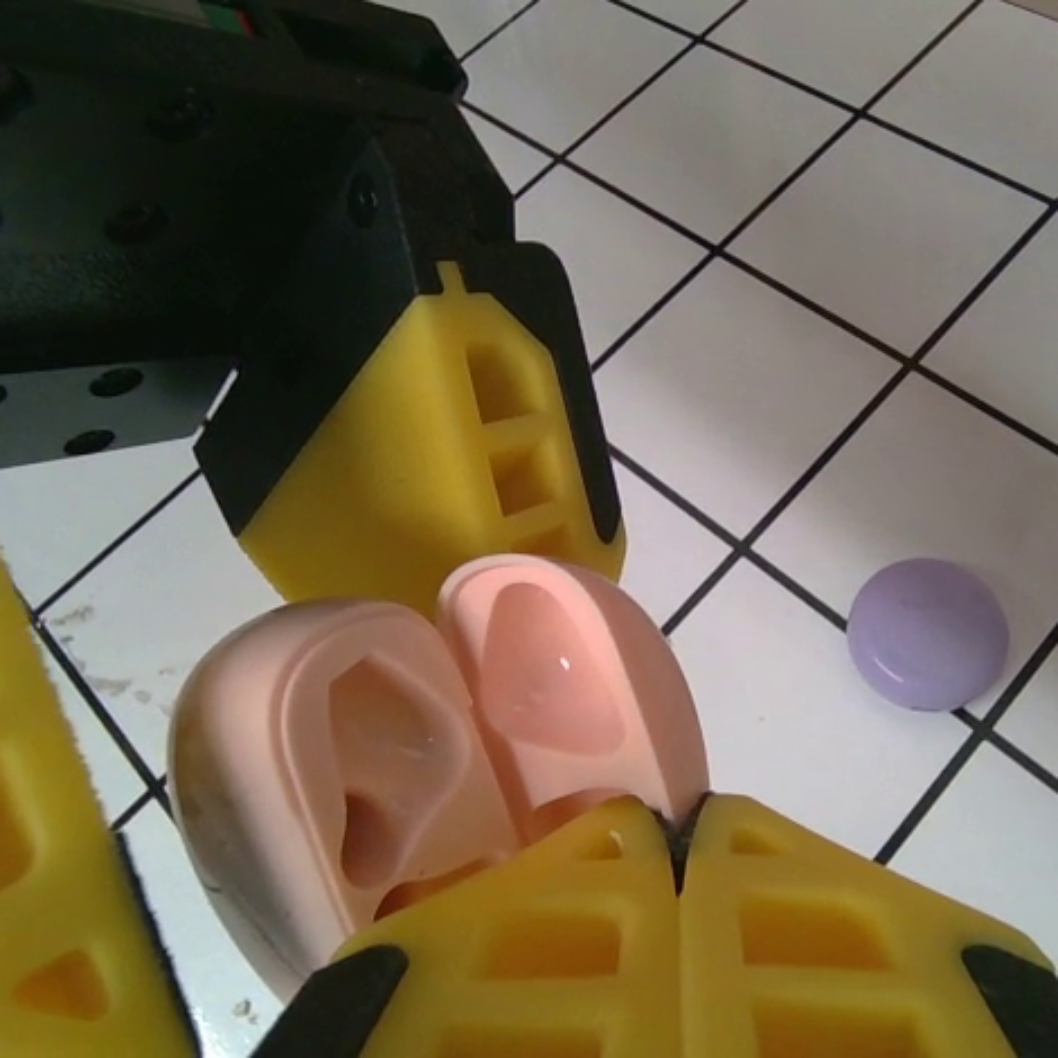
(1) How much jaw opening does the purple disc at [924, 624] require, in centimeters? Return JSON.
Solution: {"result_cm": 4.9}
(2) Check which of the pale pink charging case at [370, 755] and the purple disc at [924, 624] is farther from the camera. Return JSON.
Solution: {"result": "purple disc"}
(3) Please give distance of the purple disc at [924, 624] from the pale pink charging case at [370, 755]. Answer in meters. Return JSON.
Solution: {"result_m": 0.223}
